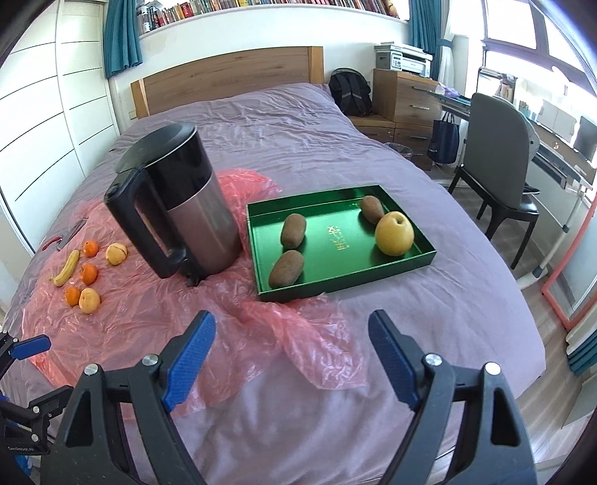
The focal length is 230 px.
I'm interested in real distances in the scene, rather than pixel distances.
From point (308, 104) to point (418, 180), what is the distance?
0.974 metres

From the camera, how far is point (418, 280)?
1.053 feet

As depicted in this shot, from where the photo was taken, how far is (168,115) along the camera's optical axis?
1.210 meters

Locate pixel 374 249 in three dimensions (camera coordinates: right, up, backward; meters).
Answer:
(0.145, 0.002, -0.384)

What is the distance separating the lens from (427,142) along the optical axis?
152.1 centimetres

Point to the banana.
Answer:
(67, 272)

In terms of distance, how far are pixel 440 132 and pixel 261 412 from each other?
1813mm

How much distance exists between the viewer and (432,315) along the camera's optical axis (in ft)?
0.885

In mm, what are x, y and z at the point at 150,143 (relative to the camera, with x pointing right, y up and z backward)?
(-186, 141, -238)

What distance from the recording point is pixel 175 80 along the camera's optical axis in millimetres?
1254

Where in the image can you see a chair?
[500,168]

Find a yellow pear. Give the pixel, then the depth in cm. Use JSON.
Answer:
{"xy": [394, 233], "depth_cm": 34.3}

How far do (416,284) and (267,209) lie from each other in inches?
12.41

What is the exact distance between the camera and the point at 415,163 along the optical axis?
5.411ft

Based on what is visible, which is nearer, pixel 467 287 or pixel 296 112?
pixel 467 287

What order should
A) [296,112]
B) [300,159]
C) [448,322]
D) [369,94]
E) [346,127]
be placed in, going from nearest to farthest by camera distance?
1. [448,322]
2. [300,159]
3. [346,127]
4. [296,112]
5. [369,94]

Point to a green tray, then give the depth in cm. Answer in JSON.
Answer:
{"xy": [336, 261], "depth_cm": 36.9}

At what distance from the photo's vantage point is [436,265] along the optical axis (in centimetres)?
33.9

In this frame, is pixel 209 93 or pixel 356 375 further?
pixel 209 93

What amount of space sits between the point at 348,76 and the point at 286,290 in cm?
184.9

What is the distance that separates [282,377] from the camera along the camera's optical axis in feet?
0.783
